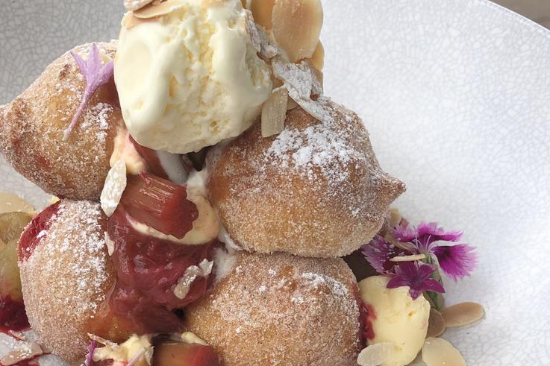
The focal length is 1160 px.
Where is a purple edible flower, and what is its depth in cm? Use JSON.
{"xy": [91, 80], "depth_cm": 33.2}
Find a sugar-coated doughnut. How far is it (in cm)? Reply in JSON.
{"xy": [302, 187], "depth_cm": 31.8}
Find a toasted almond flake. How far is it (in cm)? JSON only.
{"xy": [297, 21], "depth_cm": 32.1}
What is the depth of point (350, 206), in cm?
32.3
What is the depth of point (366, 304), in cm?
34.6
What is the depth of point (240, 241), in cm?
32.9
